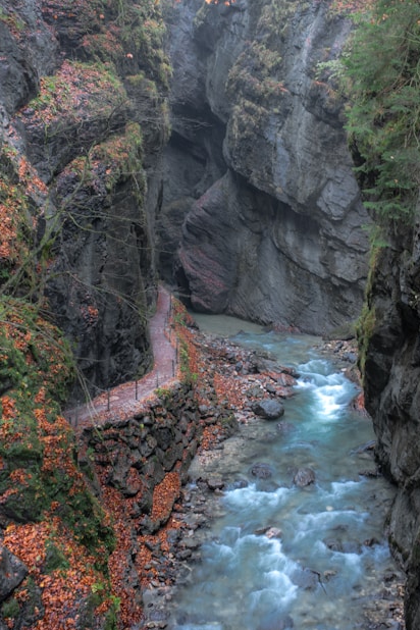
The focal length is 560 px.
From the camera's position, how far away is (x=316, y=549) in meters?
11.1

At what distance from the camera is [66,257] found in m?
13.5

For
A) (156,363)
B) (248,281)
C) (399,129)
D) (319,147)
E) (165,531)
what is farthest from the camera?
(248,281)

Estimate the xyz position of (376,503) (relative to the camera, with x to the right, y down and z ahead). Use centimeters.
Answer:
(355, 388, 1215)

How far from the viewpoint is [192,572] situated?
436 inches

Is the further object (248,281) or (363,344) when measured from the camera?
(248,281)

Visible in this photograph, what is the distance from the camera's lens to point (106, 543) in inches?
370

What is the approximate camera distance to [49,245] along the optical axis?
39.4 feet

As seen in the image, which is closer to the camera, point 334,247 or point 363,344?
point 363,344

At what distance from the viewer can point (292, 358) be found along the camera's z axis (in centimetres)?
2152

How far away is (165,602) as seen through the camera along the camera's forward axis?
34.1 ft

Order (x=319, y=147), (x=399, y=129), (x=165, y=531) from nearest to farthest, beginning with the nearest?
(x=399, y=129) < (x=165, y=531) < (x=319, y=147)

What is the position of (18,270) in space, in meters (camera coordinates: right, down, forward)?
(-3.21, -0.81, 9.85)

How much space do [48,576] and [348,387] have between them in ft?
42.3

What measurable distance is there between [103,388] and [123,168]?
5947mm

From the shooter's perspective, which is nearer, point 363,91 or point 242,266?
point 363,91

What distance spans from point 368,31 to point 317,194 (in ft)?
46.4

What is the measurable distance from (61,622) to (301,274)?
19.6 meters

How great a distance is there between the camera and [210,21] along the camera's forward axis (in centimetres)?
2876

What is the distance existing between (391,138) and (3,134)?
801 centimetres

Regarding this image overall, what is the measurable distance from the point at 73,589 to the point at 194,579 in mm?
4124

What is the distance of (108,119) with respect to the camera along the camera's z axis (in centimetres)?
1549

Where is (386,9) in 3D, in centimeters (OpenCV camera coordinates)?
(281, -486, 805)
